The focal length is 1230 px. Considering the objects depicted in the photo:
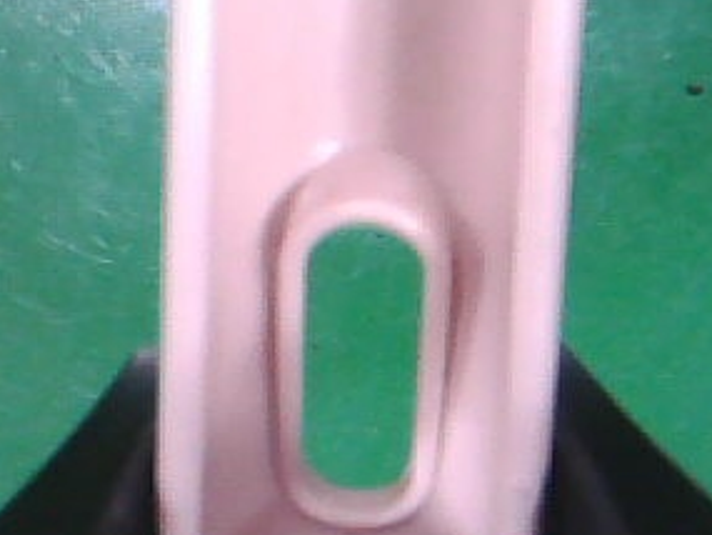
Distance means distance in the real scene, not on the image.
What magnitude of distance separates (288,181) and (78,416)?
170mm

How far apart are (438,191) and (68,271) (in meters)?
0.147

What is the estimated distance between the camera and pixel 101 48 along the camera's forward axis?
21.1 cm

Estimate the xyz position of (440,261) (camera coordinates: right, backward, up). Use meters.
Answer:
(0.007, -0.110, 0.001)

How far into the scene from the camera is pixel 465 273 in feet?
0.357

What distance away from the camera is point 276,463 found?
9.4 centimetres

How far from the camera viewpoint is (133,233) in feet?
0.770

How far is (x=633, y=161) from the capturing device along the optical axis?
0.208 meters

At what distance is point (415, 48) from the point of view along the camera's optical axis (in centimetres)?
10.9

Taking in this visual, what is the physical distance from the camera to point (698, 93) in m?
0.198

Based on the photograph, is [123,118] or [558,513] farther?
[123,118]

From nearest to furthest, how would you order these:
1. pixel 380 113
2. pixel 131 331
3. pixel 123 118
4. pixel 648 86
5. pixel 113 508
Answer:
pixel 113 508 → pixel 380 113 → pixel 648 86 → pixel 123 118 → pixel 131 331

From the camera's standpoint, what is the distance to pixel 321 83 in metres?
0.110

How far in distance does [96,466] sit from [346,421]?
0.139 metres

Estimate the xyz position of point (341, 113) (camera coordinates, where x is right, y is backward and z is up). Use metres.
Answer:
(-0.001, -0.111, 0.014)

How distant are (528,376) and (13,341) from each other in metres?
0.176

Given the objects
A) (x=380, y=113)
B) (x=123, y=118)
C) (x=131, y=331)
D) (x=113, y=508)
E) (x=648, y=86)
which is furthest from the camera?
(x=131, y=331)

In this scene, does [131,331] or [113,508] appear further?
[131,331]

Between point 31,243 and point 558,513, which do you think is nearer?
point 558,513

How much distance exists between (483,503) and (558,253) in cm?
2.3

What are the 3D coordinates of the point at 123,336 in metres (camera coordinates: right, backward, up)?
(-0.047, -0.251, -0.014)

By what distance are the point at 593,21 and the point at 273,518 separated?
0.417 feet

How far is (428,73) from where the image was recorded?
108mm
